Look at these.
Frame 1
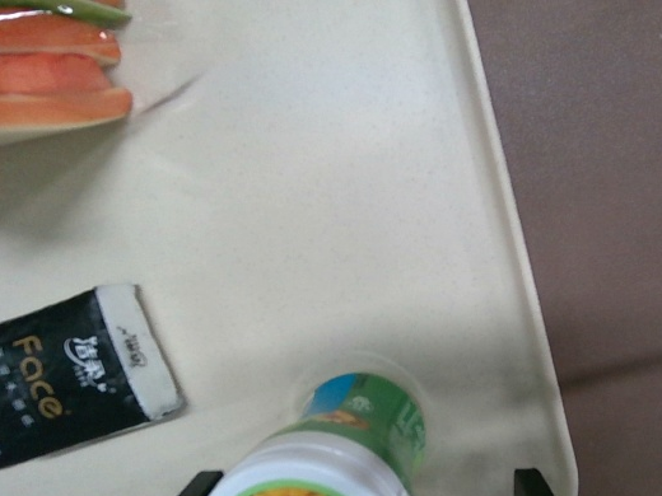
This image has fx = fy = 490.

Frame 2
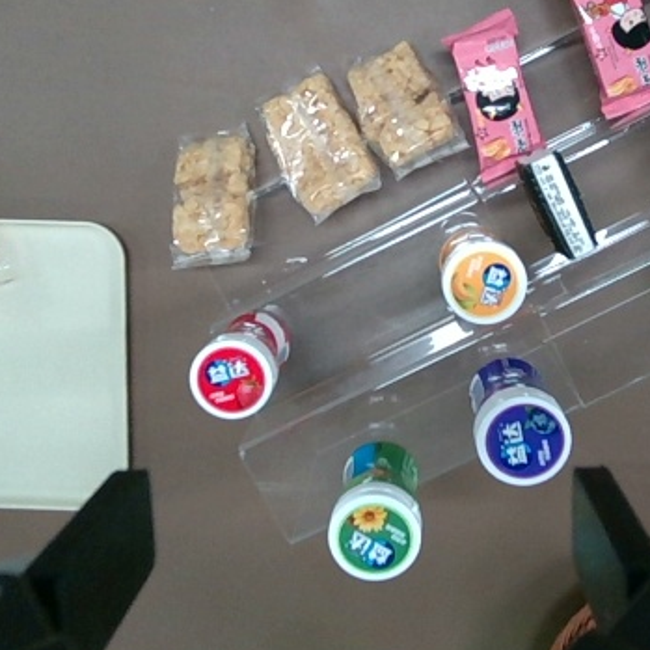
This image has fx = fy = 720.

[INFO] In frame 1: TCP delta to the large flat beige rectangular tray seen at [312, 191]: Left: 0.026 metres, up: 0.092 metres, forward: 0.045 metres.
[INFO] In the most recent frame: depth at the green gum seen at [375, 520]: 0.417 metres.
